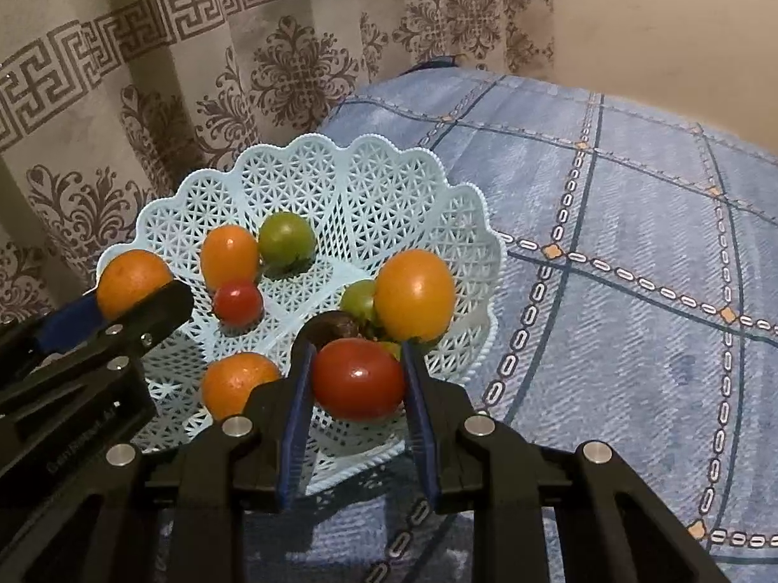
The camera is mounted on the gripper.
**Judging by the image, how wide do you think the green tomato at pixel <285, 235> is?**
3.3cm

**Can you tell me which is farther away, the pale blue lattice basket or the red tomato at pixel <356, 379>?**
the pale blue lattice basket

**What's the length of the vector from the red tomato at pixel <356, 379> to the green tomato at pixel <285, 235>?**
13.9cm

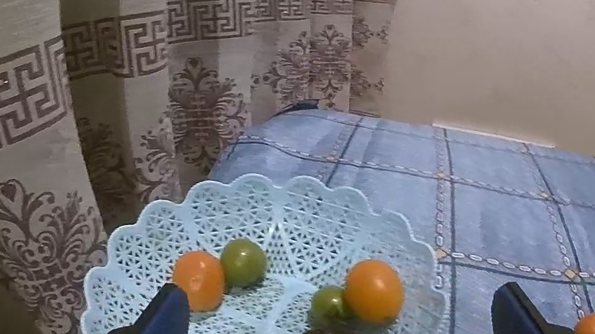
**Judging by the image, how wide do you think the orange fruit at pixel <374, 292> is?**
3.8cm

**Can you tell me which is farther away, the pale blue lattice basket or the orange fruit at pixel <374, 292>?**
the pale blue lattice basket

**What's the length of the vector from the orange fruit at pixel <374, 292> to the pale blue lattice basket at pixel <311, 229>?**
9.3cm

